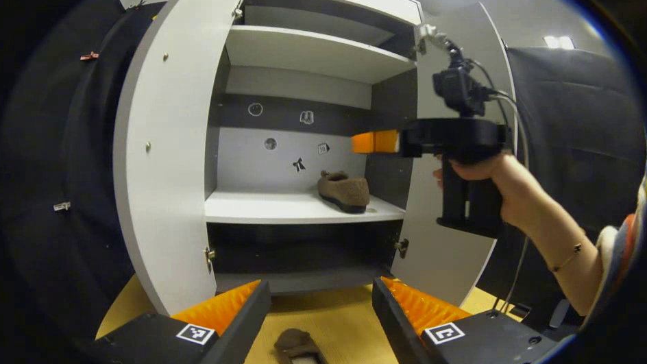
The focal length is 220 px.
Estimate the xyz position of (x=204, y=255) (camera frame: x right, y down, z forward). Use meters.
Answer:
(-0.225, 0.158, 0.350)

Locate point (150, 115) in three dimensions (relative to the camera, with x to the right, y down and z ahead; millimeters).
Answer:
(-161, -71, 148)

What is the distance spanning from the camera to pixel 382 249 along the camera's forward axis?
0.610 meters

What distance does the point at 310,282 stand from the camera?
48.1cm

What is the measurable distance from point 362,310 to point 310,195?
419 mm

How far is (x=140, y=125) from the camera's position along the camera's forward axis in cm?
13.3

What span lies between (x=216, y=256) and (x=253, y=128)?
1.477 feet

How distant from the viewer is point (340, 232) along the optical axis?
776mm

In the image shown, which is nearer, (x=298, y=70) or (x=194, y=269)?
(x=194, y=269)

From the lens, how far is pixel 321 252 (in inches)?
25.22

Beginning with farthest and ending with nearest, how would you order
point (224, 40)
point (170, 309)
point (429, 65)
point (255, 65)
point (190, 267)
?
1. point (255, 65)
2. point (429, 65)
3. point (224, 40)
4. point (190, 267)
5. point (170, 309)

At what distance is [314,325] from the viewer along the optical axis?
441 millimetres

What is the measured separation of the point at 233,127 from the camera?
0.624 meters

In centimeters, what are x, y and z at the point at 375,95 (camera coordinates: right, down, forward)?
(18.5, -34.9, 71.1)

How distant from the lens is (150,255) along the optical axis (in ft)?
0.500

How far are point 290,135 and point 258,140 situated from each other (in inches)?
4.24

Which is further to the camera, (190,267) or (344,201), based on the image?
(344,201)

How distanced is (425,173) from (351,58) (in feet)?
1.338

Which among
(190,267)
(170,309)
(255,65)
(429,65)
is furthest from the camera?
(255,65)

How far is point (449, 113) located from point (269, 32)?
45.4cm

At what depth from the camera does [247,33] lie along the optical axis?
1.232ft

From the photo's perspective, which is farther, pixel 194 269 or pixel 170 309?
pixel 194 269

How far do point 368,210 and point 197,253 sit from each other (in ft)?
1.301
